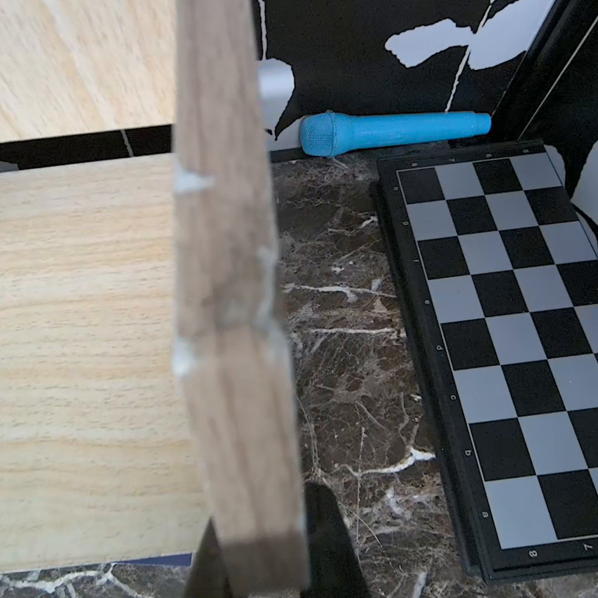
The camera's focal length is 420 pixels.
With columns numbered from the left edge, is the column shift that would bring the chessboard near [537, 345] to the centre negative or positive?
Negative
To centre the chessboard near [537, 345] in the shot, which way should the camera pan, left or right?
Right
